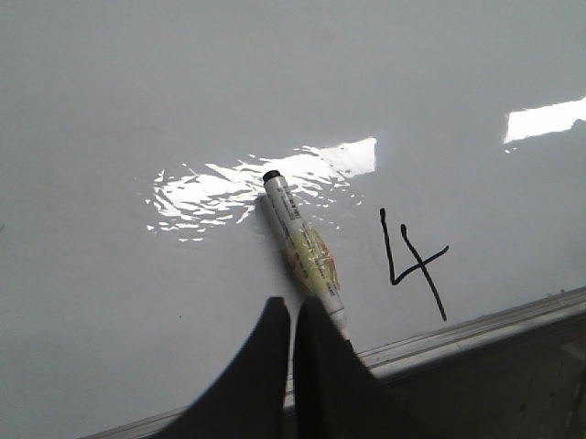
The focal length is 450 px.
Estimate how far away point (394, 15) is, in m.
0.43
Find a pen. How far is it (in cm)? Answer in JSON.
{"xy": [309, 258], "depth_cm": 28.9}
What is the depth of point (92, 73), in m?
0.33
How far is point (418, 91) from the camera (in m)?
0.40
